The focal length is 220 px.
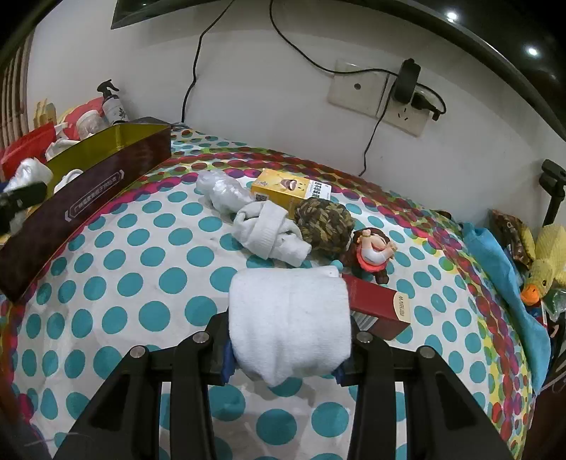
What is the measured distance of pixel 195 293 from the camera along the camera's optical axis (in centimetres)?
15.3

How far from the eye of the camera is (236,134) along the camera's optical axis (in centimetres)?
39.9

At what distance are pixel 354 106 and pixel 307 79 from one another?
9.3 centimetres

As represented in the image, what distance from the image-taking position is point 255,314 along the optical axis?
0.264ft

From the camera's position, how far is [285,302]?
0.081 meters

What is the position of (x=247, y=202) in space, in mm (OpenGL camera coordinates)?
(-33, 35, -201)

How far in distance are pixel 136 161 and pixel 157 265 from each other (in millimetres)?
176

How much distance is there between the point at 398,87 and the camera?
22.2 centimetres

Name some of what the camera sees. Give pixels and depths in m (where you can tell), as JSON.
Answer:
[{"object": "red box", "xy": [380, 308], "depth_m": 0.137}, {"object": "doll", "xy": [371, 251], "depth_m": 0.163}, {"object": "yellow carton", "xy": [287, 191], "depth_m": 0.226}, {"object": "yellow duck toy", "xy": [548, 265]}, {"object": "tin box", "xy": [96, 188]}, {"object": "blue cloth", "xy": [506, 283]}]

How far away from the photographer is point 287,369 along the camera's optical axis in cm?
7.3

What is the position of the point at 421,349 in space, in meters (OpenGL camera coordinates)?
(0.055, -0.043, -0.065)

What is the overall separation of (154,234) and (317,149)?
0.311 metres

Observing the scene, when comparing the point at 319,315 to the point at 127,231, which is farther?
the point at 127,231

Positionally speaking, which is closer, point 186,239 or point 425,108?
point 186,239

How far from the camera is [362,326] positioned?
0.143 m

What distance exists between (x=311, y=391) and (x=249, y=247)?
120mm

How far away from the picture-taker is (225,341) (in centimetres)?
7.6

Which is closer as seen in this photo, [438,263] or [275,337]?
[275,337]
